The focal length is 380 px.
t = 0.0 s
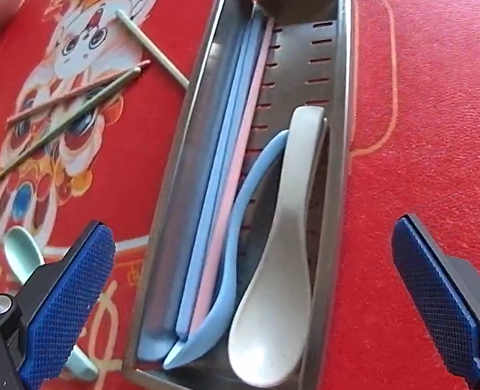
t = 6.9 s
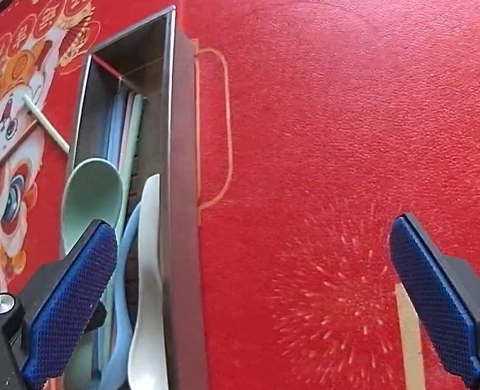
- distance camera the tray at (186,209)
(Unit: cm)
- 22.8 centimeters
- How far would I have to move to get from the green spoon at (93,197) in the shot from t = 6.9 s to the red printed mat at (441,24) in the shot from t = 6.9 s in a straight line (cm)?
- 24.1 centimeters
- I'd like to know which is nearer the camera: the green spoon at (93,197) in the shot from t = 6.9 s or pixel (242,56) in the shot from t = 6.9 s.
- the green spoon at (93,197) in the shot from t = 6.9 s
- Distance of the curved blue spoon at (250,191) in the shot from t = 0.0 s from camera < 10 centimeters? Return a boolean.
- false
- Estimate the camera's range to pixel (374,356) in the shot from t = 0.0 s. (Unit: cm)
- 16.4 centimeters
